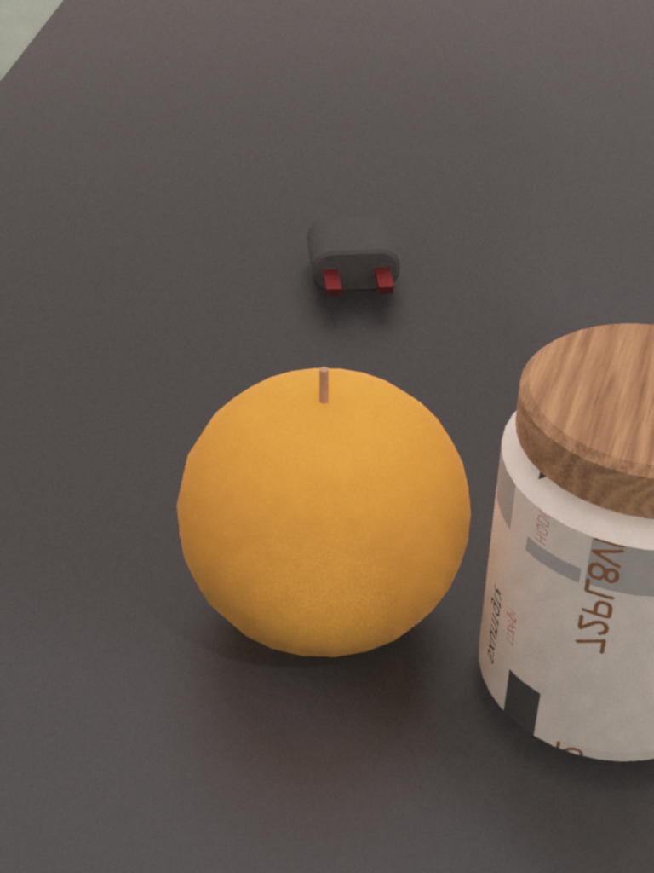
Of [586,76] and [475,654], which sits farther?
[586,76]

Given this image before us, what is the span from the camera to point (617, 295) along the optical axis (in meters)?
0.518

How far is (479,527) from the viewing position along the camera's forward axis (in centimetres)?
39.7

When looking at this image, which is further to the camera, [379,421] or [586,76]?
[586,76]

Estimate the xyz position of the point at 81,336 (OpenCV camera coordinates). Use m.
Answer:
(-0.100, -0.041, 0.491)

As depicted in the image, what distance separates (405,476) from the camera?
31.2 centimetres

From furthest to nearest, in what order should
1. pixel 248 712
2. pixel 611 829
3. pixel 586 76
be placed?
1. pixel 586 76
2. pixel 248 712
3. pixel 611 829

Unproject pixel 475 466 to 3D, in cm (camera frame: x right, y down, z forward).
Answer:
(5.2, 1.1, 42.3)

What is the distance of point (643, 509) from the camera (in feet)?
0.877

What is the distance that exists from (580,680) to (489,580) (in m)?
0.037

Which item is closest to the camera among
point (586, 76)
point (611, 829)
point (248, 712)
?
point (611, 829)

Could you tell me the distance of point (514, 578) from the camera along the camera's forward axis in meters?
0.301

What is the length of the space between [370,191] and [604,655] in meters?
0.355

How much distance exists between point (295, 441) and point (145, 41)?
0.539 m

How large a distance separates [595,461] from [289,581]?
0.283 ft

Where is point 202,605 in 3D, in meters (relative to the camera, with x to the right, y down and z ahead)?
(-0.038, 0.052, 0.368)

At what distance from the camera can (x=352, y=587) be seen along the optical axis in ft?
1.011

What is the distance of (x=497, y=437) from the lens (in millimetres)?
436

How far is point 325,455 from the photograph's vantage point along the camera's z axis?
308mm

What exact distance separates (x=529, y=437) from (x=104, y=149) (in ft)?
1.380

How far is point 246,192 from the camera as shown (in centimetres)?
59.7

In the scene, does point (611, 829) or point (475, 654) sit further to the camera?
point (475, 654)

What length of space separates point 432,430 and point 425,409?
12 mm
